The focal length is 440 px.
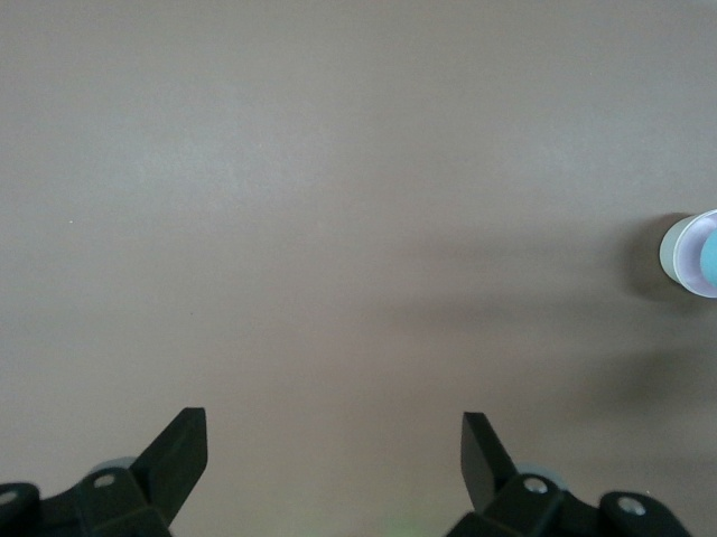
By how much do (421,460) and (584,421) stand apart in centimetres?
25.3

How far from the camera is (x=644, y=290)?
62.8cm

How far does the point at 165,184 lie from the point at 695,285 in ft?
2.395

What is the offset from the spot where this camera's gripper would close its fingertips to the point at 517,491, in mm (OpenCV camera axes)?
(47, -10, -61)

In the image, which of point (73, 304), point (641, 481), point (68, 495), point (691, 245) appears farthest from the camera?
point (641, 481)

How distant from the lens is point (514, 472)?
11.6cm

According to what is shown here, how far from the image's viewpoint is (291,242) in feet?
1.998

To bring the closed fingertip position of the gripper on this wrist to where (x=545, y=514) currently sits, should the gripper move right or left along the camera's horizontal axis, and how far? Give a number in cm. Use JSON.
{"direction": "right", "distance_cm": 5.1}

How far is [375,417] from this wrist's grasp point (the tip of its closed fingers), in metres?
0.510

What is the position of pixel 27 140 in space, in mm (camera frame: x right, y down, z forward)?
(-452, -180, 581)

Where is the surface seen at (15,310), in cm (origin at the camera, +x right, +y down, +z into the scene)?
(-49.6, 5.3, 61.5)

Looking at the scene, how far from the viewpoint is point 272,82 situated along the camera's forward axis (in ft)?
1.893

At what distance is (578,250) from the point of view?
2.026 ft

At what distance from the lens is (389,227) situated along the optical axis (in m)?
0.608

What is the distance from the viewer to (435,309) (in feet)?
2.056

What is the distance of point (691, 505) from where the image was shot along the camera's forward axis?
673mm

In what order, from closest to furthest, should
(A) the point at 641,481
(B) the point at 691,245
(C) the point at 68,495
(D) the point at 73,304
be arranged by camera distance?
(C) the point at 68,495 → (B) the point at 691,245 → (D) the point at 73,304 → (A) the point at 641,481

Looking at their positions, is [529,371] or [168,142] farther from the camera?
[529,371]

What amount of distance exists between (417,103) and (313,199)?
19.2 cm

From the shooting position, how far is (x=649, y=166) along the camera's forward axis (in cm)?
60.2

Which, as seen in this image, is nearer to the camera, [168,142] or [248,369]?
[168,142]

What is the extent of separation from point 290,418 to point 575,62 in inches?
25.31

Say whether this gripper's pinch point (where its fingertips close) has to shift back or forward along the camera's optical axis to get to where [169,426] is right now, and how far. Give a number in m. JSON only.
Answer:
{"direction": "back", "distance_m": 0.030}

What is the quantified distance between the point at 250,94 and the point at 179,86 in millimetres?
94

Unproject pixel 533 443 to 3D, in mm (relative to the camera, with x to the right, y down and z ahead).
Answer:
(262, 260, 657)

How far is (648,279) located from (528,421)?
0.893 ft
